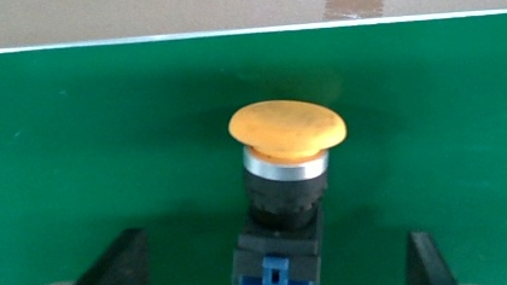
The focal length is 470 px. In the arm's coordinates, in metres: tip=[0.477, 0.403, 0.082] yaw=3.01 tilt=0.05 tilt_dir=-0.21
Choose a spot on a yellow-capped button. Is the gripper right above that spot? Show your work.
Yellow-capped button: pixel (286, 131)
Spot straight below the gripper: (281, 245)
Error right in the picture ~ 0.004 m
Error up in the picture ~ 0.042 m
Picture right, in the arm's axes = (cos(yaw), sin(yaw)) = (cos(3.01), sin(3.01)) = (-0.991, 0.131)
Picture up, in the arm's axes = (-sin(yaw), cos(yaw)) = (-0.131, -0.991)
Move = error right * picture right + error up * picture up = 0.004 * (-0.991, 0.131) + 0.042 * (-0.131, -0.991) = (-0.009, -0.041) m
Goal = tip + move = (0.477, 0.403) + (-0.009, -0.041) = (0.468, 0.362) m
Distance to move = sqrt((-0.009)**2 + (-0.041)**2) = 0.042 m
Lined up (within 0.02 m)? 0.042 >= 0.02, so no
